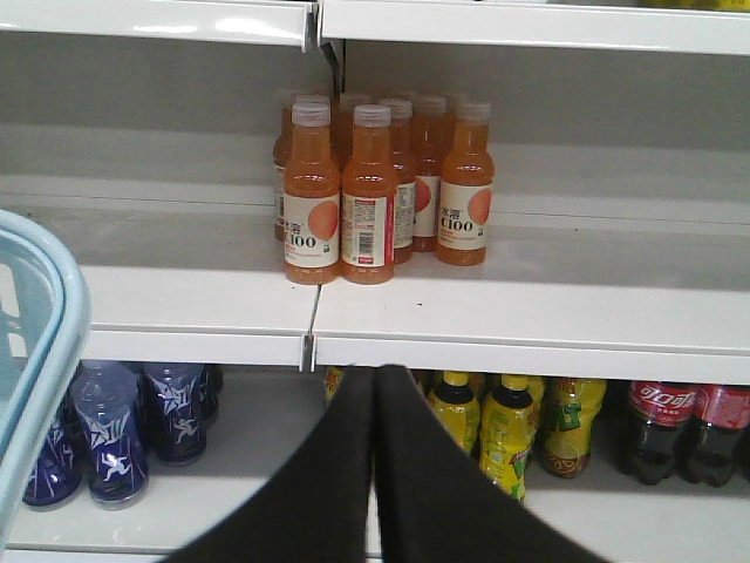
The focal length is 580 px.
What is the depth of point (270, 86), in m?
0.806
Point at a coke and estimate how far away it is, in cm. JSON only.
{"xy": [660, 407], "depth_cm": 75.0}
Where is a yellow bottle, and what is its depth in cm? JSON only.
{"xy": [506, 434], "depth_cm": 68.5}
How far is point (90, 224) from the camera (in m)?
0.806
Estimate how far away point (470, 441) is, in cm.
70.6
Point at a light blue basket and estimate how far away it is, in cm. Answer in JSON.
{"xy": [45, 317], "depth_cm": 26.5}
